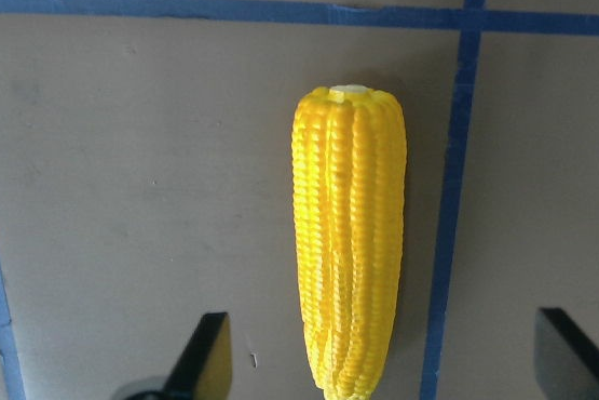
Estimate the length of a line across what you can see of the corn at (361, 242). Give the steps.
Real span ~ 4.8 cm
Edge pixels: (296, 242), (402, 242)
Span in pixels = 402 - 296 = 106 px
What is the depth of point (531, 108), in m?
0.245
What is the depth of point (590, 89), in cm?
24.2
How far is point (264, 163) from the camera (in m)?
0.251
